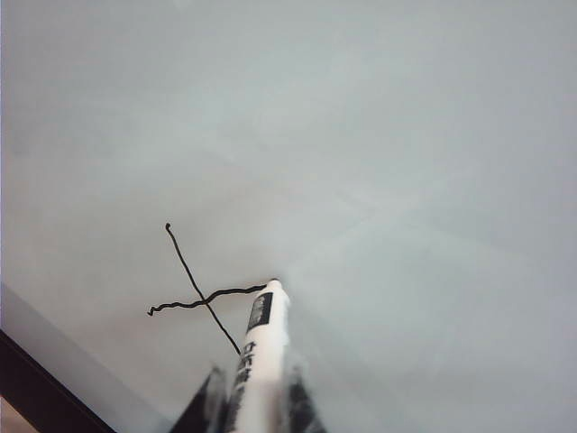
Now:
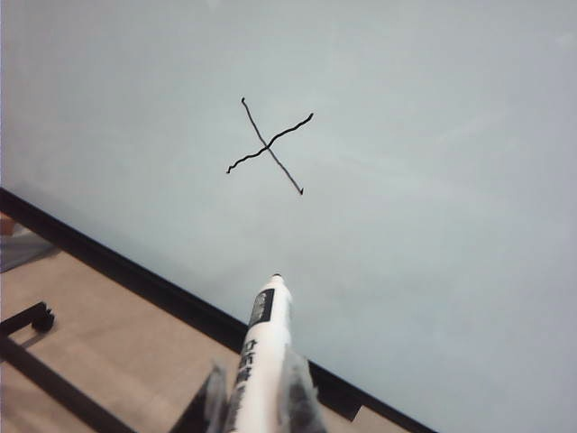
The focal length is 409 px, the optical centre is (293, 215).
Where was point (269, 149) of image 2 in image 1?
[207, 305]
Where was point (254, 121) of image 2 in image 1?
[184, 260]
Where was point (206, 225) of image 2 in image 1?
[126, 365]
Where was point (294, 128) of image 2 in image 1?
[246, 291]
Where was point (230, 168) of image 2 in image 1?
[153, 309]
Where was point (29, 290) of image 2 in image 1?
out of view
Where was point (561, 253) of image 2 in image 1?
out of view
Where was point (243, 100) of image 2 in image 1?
[168, 227]
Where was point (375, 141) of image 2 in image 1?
[377, 355]
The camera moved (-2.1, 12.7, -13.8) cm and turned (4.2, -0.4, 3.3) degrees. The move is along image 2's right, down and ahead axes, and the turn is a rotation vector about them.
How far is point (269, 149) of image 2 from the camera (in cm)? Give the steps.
Same point in image 1: (207, 305)
Lens distortion: small
With the camera's turn undone = (207, 305) rotated by (-4.2, 0.4, -3.3) degrees = (215, 342)
Disparity in y = 342 - 149 = 193 px
Pixels from centre = 342 - 215 = 127 px
Depth = (focal length · move down - pixels from centre · move ahead) / disparity = (409 · 12.7 - 127 · (-13.8)) / 193 = (5194.3 - (-1752.6)) / 193 = 6946.9 / 193 = 36.0 cm
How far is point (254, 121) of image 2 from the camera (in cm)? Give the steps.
Same point in image 1: (184, 260)
Lens distortion: small
With the camera's turn undone = (184, 260) rotated by (-4.2, 0.4, -3.3) degrees = (189, 297)
Disparity in y = 297 - 121 = 176 px
Pixels from centre = 297 - 215 = 82 px
Depth = (focal length · move down - pixels from centre · move ahead) / disparity = (409 · 12.7 - 82 · (-13.8)) / 176 = (5194.3 - (-1131.6)) / 176 = 6325.9 / 176 = 35.9 cm
